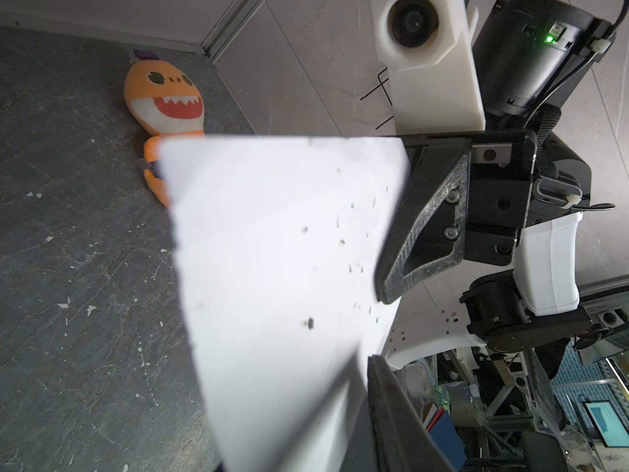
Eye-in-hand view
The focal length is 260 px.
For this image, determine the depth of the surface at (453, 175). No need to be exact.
0.12 meters
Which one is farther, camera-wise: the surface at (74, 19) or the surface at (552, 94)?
The surface at (74, 19)
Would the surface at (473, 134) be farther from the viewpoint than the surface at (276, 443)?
Yes
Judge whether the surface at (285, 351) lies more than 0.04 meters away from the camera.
Yes
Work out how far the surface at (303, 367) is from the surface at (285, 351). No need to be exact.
0.01 meters
